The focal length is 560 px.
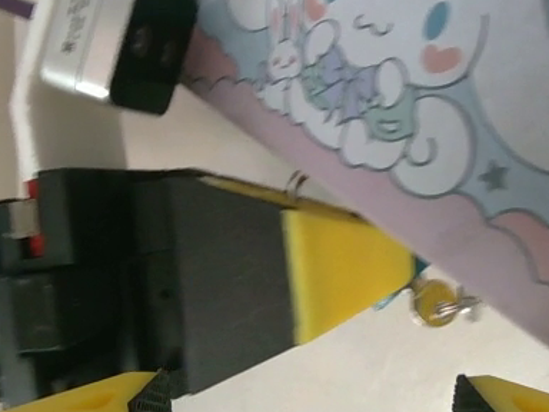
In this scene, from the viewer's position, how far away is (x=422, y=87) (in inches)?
4.56

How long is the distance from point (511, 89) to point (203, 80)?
0.110 m

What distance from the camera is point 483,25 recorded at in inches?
4.15

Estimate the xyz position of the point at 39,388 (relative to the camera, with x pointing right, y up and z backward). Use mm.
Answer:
(-58, -45, -141)

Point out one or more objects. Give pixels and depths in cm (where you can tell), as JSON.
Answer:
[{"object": "cartoon tin", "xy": [478, 70], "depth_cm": 10.6}, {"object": "key", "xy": [439, 303]}]

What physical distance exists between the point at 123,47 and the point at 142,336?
0.266 feet

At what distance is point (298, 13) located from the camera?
0.149 m

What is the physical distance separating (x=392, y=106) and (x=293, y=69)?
0.122 ft

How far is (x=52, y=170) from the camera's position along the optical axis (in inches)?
5.51

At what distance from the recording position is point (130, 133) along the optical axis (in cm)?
41.7

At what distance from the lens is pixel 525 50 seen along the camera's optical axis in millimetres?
99

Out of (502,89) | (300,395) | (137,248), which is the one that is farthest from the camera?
(300,395)

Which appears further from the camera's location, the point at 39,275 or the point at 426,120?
the point at 39,275

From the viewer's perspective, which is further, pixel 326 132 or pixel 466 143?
pixel 326 132

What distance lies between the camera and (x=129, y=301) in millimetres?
163

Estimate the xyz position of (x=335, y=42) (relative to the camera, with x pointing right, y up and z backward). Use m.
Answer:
(0.015, 0.040, -0.137)

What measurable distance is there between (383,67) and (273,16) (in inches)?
1.86

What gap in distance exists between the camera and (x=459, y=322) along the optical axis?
0.217 metres
